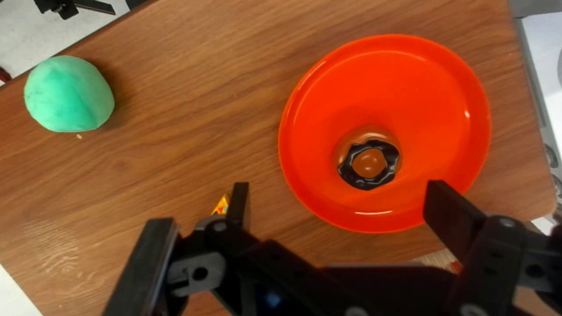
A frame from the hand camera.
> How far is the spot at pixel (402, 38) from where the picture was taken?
Roughly 11 inches.
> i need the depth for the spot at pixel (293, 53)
I'd estimate 11 inches.
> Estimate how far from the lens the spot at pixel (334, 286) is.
I'd estimate 3 inches.
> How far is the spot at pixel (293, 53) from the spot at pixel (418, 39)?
About 4 inches, straight-line.
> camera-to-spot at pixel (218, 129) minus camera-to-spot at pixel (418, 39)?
2 inches, approximately.
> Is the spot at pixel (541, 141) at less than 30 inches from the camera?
Yes
